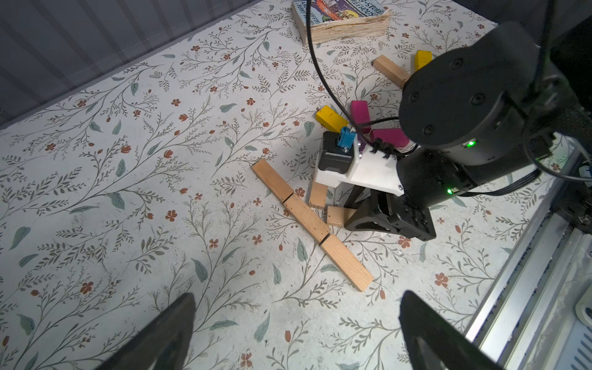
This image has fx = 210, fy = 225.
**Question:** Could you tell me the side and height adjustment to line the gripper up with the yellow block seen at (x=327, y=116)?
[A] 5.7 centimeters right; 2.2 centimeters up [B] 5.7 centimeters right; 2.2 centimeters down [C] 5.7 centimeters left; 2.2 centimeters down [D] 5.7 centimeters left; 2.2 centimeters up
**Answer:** A

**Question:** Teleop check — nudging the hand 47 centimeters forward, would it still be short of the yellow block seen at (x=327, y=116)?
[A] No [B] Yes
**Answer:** A

